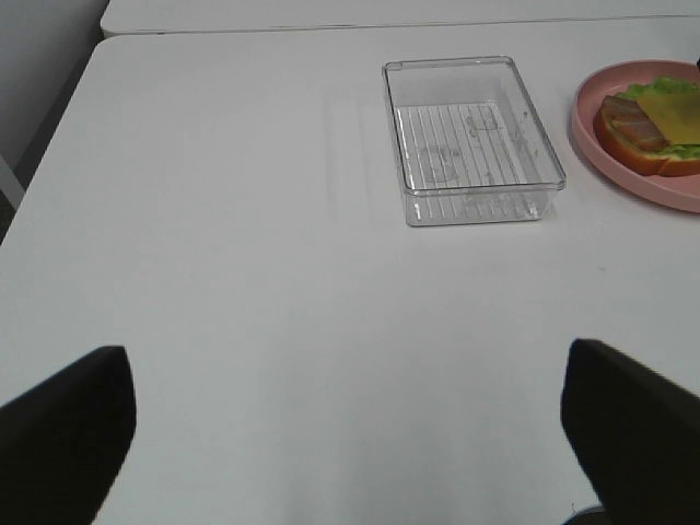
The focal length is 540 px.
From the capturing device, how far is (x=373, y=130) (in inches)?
22.24

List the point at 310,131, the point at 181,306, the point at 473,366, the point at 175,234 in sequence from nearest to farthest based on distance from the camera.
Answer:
the point at 473,366 < the point at 181,306 < the point at 175,234 < the point at 310,131

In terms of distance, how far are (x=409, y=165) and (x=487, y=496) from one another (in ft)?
0.981

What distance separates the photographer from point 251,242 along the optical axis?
18.45 inches

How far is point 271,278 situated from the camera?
1.455ft

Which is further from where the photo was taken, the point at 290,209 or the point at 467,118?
the point at 467,118

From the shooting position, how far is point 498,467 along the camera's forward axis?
345mm

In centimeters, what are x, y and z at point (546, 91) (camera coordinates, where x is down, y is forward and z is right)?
(-16.4, 60.3, 22.0)

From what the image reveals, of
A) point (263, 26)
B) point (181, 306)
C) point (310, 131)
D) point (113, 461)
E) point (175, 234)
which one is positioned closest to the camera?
point (113, 461)

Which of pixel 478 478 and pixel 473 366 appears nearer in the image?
pixel 478 478

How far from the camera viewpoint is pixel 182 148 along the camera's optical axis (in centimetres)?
54.9

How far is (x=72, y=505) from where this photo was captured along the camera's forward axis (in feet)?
0.315

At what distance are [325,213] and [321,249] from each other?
0.043 m

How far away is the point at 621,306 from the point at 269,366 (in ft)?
0.897

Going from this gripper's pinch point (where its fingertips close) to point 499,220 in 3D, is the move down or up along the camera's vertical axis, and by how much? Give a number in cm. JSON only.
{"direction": "up", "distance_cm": 4.8}

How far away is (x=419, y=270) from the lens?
447 mm

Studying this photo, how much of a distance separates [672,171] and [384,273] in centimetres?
29.0

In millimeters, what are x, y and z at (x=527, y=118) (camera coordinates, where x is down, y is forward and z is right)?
(-113, 511, 169)

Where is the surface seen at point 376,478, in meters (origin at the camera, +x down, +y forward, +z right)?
(0.150, 0.341, 0.018)

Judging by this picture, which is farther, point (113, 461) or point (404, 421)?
point (404, 421)

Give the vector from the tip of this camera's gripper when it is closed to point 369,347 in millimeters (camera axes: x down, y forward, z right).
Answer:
(49, 280, 16)

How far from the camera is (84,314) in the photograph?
423 millimetres

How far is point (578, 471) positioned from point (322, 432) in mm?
164

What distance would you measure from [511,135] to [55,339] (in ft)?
1.472

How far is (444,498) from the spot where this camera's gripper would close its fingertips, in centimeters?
25.4

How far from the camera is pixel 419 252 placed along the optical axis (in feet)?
1.508

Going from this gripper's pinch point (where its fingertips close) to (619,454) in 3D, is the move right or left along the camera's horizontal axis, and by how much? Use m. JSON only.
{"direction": "right", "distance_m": 0.050}
